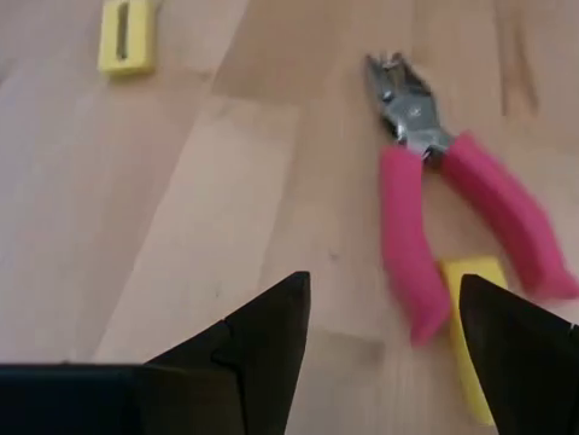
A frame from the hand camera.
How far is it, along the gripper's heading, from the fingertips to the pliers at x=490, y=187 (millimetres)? 51mm
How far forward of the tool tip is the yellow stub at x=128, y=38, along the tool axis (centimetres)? 12cm
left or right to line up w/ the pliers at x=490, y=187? right
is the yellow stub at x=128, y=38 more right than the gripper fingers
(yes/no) no
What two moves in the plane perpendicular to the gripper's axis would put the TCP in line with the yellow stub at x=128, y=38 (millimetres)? left by 123mm / up by 76mm
